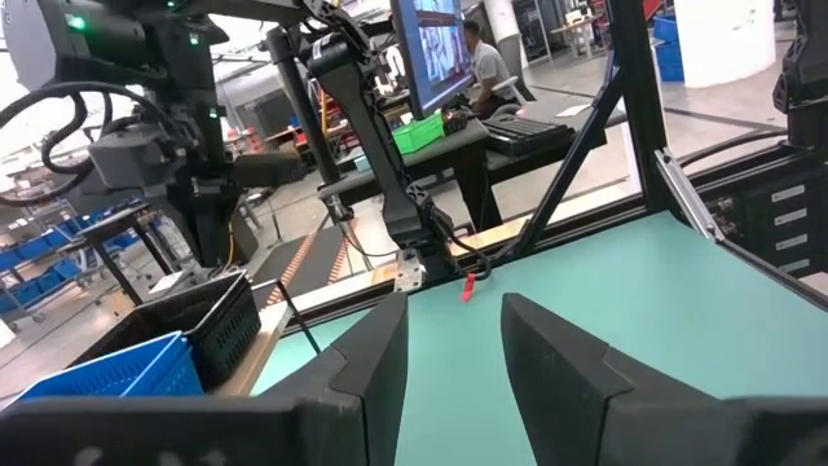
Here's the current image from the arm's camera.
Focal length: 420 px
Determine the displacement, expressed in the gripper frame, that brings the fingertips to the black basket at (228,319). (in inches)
Left by 7.7 inches; down by 6.3 inches; forward by 10.2 inches.

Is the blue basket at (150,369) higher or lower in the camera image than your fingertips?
Lower.

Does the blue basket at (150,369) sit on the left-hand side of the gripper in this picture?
Yes.

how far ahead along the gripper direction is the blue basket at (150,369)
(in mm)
158 millimeters.

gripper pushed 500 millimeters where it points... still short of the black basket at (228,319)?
No.

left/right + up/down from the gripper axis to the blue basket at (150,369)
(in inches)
Left by 8.2 inches; down by 5.6 inches.

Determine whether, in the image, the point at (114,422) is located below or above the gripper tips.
Below.

